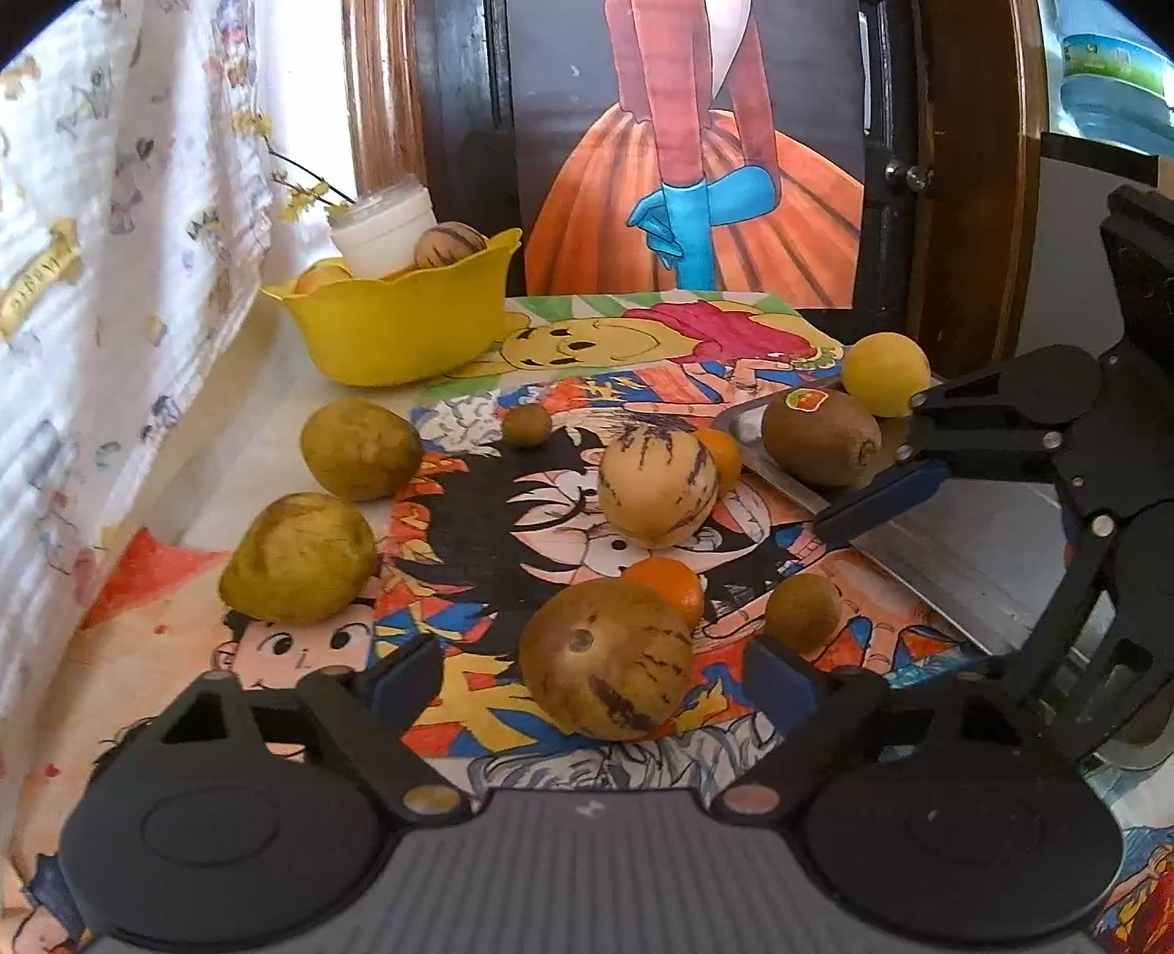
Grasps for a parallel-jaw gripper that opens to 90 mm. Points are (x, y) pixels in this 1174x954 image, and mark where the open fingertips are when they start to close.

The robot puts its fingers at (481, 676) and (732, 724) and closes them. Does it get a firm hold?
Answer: Yes

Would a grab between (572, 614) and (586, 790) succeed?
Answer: Yes

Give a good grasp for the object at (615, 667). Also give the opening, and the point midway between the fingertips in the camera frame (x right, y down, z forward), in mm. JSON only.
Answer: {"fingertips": [[490, 694], [722, 680]], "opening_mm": 72, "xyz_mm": [5, 56, 161]}

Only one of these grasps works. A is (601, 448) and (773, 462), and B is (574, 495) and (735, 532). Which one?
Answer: B

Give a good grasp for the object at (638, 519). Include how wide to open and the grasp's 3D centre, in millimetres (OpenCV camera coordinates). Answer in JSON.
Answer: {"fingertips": [[579, 514], [734, 505]], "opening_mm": 67, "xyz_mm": [29, 0, 230]}

